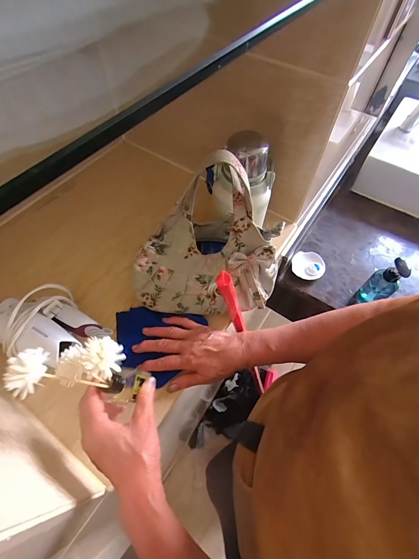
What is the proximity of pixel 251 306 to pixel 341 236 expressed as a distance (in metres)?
0.481

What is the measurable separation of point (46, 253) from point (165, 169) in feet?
1.041

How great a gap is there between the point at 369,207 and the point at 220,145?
0.533 meters

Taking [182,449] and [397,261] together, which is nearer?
[397,261]

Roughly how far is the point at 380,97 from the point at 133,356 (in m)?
0.676

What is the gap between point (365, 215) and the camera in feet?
2.765

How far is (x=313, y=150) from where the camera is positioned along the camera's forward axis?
0.476m

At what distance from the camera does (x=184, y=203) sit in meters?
0.410

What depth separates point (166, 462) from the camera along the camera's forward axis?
3.377 feet

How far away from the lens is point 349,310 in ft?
1.280

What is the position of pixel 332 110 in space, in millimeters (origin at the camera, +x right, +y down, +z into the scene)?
(178, -245, 409)

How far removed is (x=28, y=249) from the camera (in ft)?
1.690

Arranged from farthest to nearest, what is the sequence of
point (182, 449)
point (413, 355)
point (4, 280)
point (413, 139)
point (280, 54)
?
1. point (182, 449)
2. point (413, 139)
3. point (4, 280)
4. point (280, 54)
5. point (413, 355)

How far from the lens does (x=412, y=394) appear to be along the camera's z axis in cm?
19.0

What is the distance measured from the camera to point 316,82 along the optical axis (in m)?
0.401

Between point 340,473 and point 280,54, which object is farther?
point 280,54

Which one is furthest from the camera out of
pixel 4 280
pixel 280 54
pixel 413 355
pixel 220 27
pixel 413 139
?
pixel 413 139

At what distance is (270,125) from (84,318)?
0.448 metres

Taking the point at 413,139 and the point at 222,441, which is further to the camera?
the point at 222,441

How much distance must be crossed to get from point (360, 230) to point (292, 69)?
552 mm

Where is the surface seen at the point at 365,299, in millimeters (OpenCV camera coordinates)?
(390, 49, 703)

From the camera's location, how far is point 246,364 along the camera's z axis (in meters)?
0.422

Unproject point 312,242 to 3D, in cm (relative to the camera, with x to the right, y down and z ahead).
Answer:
(30.0, -10.8, 81.8)
